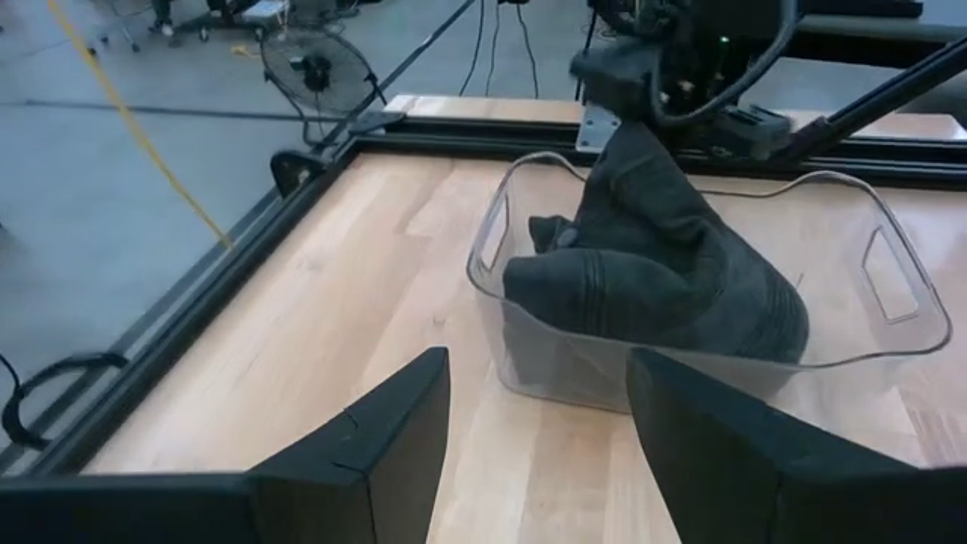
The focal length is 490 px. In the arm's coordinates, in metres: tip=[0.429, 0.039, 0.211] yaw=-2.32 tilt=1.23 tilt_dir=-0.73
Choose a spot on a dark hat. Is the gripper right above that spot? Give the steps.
Dark hat: at (665, 278)
Spot straight below the gripper: below the picture
Error right in the picture ≈ 0.087 m
Error up in the picture ≈ 0.148 m
Picture right, in the arm's axes = (cos(yaw), sin(yaw)) = (cos(-2.32), sin(-2.32)) = (-0.681, -0.732)
Picture up, in the arm's axes = (-sin(yaw), cos(yaw)) = (0.732, -0.681)
Move = error right × picture right + error up × picture up = 0.087 × (-0.681, -0.732) + 0.148 × (0.732, -0.681) = (0.049, -0.164) m
New position = tip + move = (0.429, 0.039) + (0.049, -0.164) = (0.478, -0.125) m
Distance to move = √(0.049² + (-0.164)²) = 0.171 m
Lined up (within 0.02 m)? 0.171 ≥ 0.02, so no
